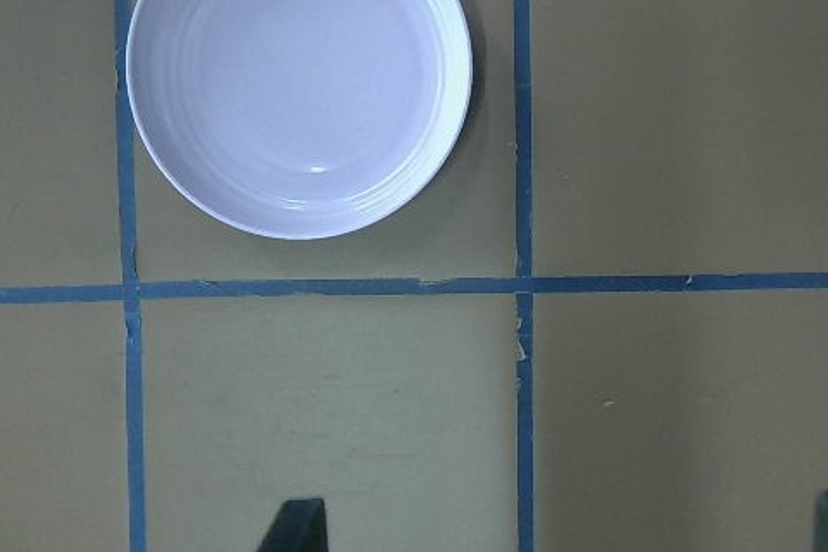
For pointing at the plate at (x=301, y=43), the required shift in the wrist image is up.
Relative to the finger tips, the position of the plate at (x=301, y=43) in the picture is higher.
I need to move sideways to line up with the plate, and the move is 13.9 cm to the left.
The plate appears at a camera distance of 48.9 cm.
